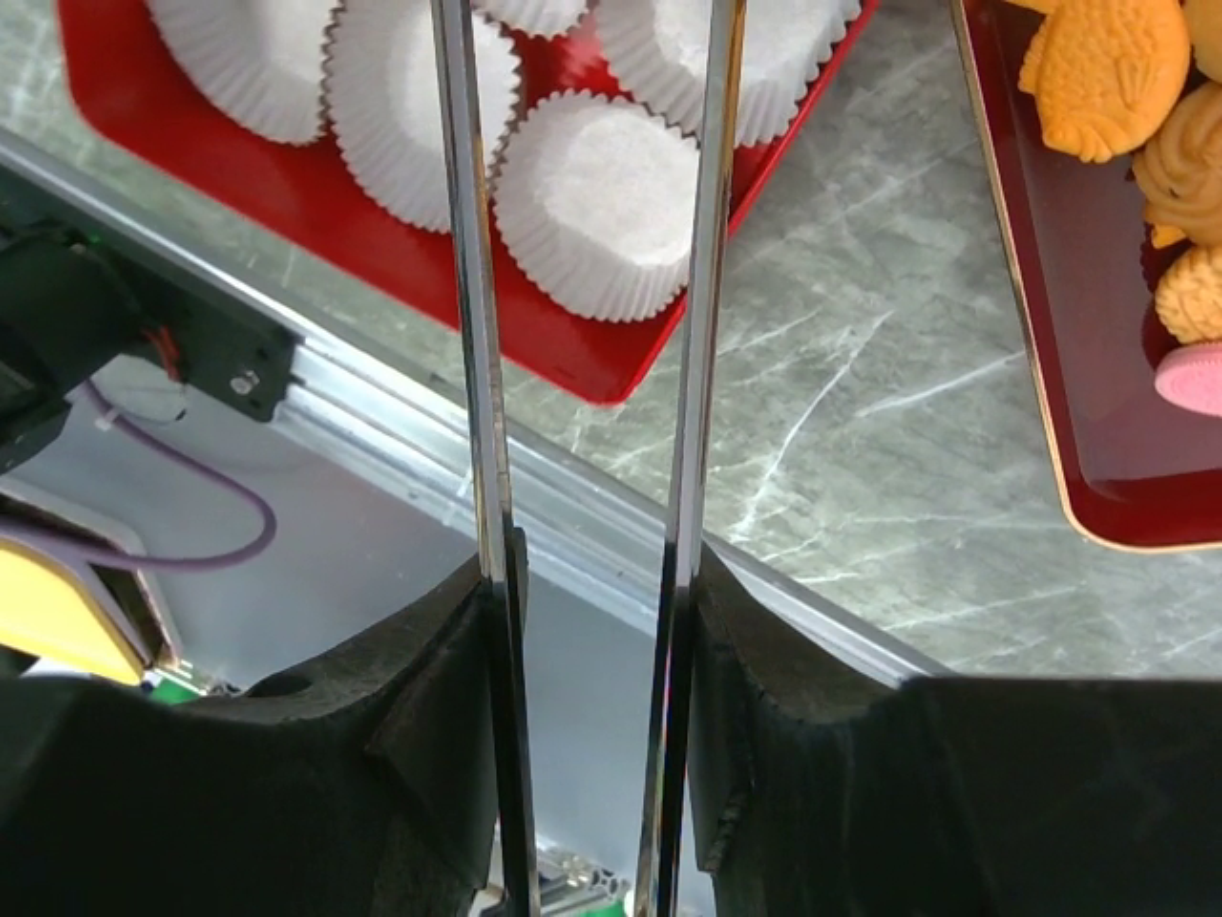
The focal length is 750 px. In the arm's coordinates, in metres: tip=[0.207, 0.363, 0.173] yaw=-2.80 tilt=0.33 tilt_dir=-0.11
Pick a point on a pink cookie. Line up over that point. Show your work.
Pink cookie: at (1190, 373)
Spot straight below the gripper: (745, 218)
Gap right in the image ≈ 0.145 m
Gap up in the image ≈ -0.024 m
Image right, in the arm's axes = (cos(yaw), sin(yaw)) = (cos(-2.80), sin(-2.80)) = (-0.942, -0.335)
Image up, in the arm's axes = (-sin(yaw), cos(yaw)) = (0.335, -0.942)
Move = gap right · image right + gap up · image up = 0.145 · (-0.942, -0.335) + (-0.024) · (0.335, -0.942) = (-0.145, -0.026) m
Target = tip + move = (0.207, 0.363) + (-0.145, -0.026) = (0.062, 0.337) m
Distance to move = √((-0.145)² + (-0.026)²) = 0.147 m
Lined up before moving (within 0.02 m)? 0.147 ≥ 0.02, so no
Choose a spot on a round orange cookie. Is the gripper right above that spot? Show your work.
Round orange cookie: at (1190, 287)
Spot straight below the gripper: (745, 218)
Gap right in the image ≈ 0.132 m
Gap up in the image ≈ 0.005 m (measured parallel to the ground, though from here the point appears below the landing spot)
Image right, in the arm's axes = (cos(yaw), sin(yaw)) = (cos(-2.80), sin(-2.80)) = (-0.942, -0.335)
Image up, in the arm's axes = (-sin(yaw), cos(yaw)) = (0.335, -0.942)
Move = gap right · image right + gap up · image up = 0.132 · (-0.942, -0.335) + 0.005 · (0.335, -0.942) = (-0.123, -0.049) m
Target = tip + move = (0.207, 0.363) + (-0.123, -0.049) = (0.084, 0.314) m
Distance to move = √((-0.123)² + (-0.049)²) = 0.132 m
Lined up (within 0.02 m)? 0.132 ≥ 0.02, so no
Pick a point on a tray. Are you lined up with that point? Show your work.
Tray: at (1135, 459)
Spot straight below the gripper: (745, 218)
Gap right in the image ≈ 0.153 m
Gap up in the image ≈ -0.075 m
Image right, in the arm's axes = (cos(yaw), sin(yaw)) = (cos(-2.80), sin(-2.80)) = (-0.942, -0.335)
Image up, in the arm's axes = (-sin(yaw), cos(yaw)) = (0.335, -0.942)
Move = gap right · image right + gap up · image up = 0.153 · (-0.942, -0.335) + (-0.075) · (0.335, -0.942) = (-0.169, 0.019) m
Target = tip + move = (0.207, 0.363) + (-0.169, 0.019) = (0.038, 0.382) m
Distance to move = √((-0.169)² + 0.019²) = 0.170 m
Lined up (within 0.02 m)? 0.170 ≥ 0.02, so no
